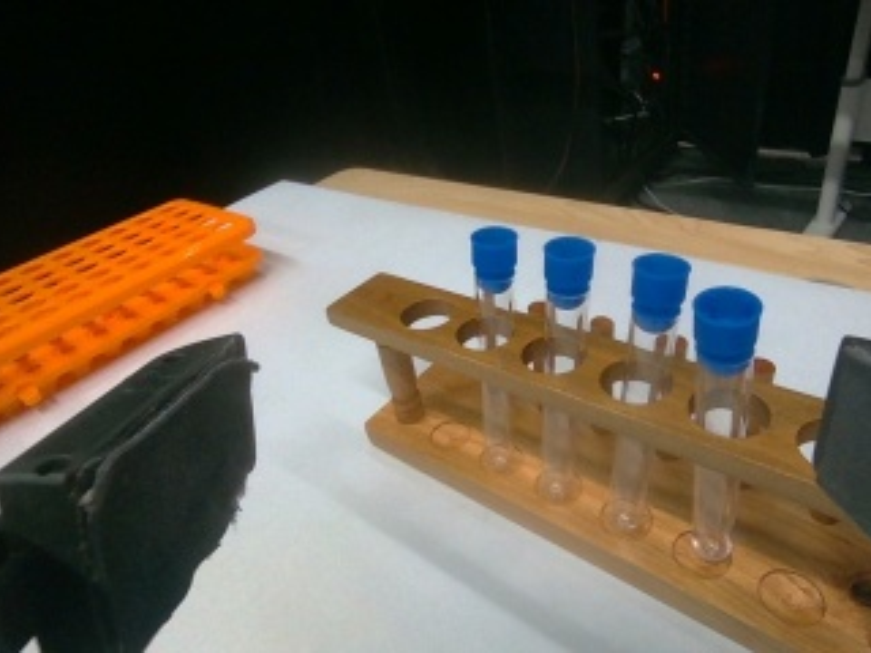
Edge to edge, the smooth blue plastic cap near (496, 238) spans 1.5 cm.
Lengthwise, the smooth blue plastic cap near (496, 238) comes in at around 2.2 cm.
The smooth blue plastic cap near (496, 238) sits 20.1 cm from the camera.
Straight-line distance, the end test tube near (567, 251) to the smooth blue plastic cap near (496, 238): 2.8 cm.
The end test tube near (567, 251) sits 18.4 cm from the camera.
